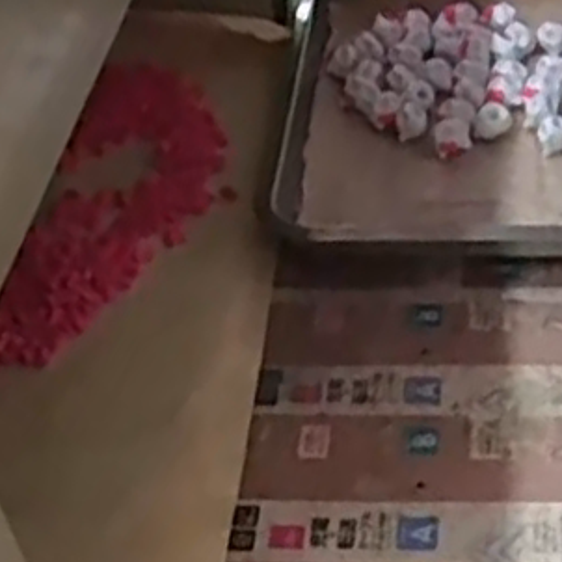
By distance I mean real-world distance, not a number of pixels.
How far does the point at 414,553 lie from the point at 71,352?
0.230m

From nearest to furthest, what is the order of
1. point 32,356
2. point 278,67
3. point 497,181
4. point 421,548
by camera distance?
point 421,548 < point 32,356 < point 497,181 < point 278,67

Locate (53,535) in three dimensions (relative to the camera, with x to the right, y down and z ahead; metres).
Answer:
(-0.106, 0.119, 0.515)

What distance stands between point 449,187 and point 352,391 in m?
0.171

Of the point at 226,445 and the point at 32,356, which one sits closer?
the point at 226,445

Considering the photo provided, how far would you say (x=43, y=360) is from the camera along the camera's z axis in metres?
0.620

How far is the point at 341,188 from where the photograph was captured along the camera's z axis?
2.316 feet

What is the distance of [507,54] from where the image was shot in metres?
0.772

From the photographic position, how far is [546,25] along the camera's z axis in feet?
2.562

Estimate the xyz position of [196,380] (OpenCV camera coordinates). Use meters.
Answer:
(-0.045, 0.054, 0.596)

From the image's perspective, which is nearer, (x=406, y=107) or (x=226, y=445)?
(x=226, y=445)

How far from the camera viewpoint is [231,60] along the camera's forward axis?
798 mm

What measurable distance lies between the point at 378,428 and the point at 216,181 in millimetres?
229

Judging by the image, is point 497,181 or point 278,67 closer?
point 497,181

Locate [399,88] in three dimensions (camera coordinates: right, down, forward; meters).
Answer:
(0.080, -0.128, 0.756)

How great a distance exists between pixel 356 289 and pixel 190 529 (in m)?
0.192

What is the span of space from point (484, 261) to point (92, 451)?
0.242 m

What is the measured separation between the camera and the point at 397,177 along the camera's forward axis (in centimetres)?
71.4

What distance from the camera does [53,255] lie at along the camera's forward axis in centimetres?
68.0

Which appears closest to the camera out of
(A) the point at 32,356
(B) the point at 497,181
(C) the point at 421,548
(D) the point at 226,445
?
(C) the point at 421,548

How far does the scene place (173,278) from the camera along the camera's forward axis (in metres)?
0.657

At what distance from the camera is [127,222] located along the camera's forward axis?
2.303ft

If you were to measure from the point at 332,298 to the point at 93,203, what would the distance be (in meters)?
0.175
